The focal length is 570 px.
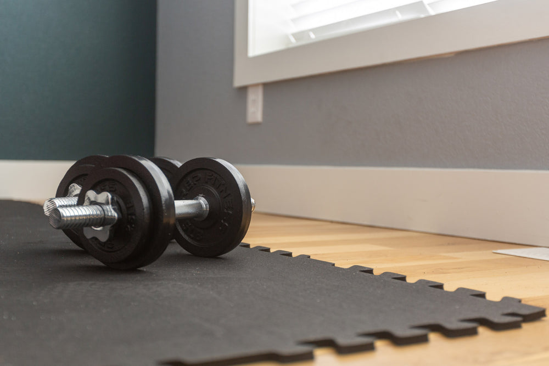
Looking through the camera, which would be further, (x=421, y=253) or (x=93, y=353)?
(x=421, y=253)

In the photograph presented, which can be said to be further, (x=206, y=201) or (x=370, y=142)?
(x=370, y=142)

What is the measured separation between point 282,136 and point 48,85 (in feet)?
4.20

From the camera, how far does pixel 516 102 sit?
142 cm

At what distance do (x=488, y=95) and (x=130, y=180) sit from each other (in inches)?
40.5

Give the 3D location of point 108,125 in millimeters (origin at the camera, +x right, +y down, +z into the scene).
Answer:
(-845, -291, 2924)

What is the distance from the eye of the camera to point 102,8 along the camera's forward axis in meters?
2.87

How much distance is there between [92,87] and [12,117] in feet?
1.34

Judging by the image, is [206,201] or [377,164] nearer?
[206,201]

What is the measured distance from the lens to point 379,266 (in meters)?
1.02

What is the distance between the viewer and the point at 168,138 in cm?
295

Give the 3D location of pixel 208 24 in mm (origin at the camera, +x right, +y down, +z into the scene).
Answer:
(-301, -727, 2625)

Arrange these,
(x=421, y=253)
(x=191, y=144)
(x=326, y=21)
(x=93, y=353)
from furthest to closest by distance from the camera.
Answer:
(x=191, y=144), (x=326, y=21), (x=421, y=253), (x=93, y=353)

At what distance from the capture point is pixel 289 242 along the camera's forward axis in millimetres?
1352

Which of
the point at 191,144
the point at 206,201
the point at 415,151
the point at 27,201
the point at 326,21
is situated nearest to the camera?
the point at 206,201

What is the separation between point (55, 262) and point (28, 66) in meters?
2.01

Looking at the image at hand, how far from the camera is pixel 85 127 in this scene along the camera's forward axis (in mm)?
2854

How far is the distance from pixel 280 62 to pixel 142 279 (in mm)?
1436

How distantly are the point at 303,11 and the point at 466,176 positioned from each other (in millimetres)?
944

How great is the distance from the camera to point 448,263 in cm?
108

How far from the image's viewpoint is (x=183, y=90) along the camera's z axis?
2.83 m

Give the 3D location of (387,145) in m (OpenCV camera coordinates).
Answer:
(0.35, -0.12, 1.77)

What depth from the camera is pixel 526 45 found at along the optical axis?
54.9 inches
